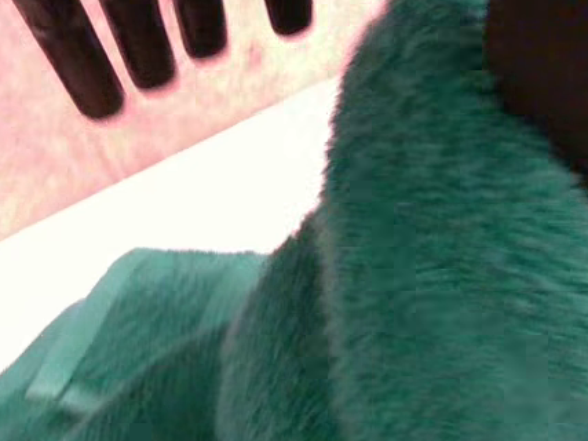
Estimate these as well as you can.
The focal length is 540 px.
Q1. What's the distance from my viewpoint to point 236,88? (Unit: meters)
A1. Point 236,88 sits about 0.661 meters away.

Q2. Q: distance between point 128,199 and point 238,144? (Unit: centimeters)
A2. approx 12.9 centimeters

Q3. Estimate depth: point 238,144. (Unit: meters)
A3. Roughly 0.579 meters from the viewpoint.

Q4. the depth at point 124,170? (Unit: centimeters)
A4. The depth is 61.3 centimeters.

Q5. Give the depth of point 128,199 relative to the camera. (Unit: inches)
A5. The camera is 21.2 inches from point 128,199.

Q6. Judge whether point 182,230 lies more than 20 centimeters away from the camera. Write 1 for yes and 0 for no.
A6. 1

